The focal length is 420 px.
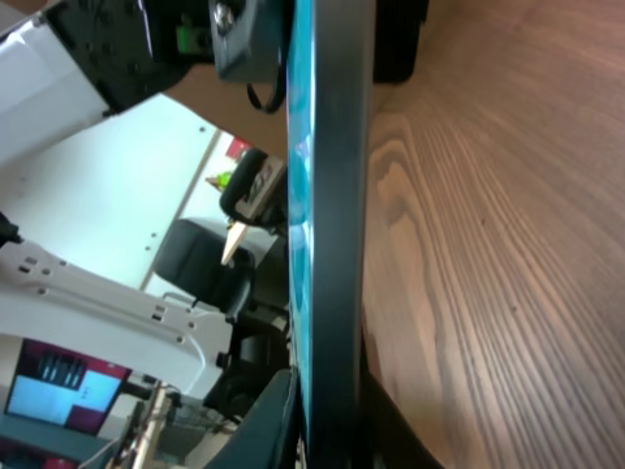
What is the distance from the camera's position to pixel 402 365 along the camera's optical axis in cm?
41.5

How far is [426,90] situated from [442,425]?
486 mm

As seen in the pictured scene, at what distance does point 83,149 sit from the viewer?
7.634 feet

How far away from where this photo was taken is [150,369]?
357 mm

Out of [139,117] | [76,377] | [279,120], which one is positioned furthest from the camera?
[139,117]

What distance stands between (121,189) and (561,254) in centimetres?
250.5

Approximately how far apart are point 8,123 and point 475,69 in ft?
1.64

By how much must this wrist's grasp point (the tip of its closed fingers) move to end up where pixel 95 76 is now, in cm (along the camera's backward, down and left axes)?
(-13.1, -11.8, 11.8)

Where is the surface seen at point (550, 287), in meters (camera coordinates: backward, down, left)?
(-0.299, 0.038, -0.173)

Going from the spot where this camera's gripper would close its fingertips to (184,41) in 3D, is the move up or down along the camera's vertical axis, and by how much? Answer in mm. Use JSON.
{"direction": "up", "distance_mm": 105}

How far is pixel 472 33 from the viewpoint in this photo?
0.58 meters

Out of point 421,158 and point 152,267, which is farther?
point 152,267

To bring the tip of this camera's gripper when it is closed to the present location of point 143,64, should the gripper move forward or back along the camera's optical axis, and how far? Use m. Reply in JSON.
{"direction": "forward", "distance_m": 0.126}

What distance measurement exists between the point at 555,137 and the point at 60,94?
1.211ft

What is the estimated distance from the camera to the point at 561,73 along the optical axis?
1.252 feet

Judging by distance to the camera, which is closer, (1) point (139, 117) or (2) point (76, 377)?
(2) point (76, 377)

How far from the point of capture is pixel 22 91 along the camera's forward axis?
9.18 inches

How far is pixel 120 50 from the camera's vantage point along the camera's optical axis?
8.55 inches

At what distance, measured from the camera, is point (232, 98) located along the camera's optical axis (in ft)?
2.44

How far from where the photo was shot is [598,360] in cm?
24.7

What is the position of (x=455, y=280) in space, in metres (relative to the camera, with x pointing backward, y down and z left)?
(-0.395, 0.044, -0.135)

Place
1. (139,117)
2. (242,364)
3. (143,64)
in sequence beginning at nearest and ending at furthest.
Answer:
1. (143,64)
2. (242,364)
3. (139,117)

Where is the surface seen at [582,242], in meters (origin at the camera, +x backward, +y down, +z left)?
(-0.290, 0.006, -0.191)

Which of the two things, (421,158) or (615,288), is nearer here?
(615,288)

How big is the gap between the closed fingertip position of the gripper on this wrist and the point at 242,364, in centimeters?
28.9

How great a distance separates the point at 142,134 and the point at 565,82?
229.2 centimetres

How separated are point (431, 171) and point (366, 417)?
0.49 metres
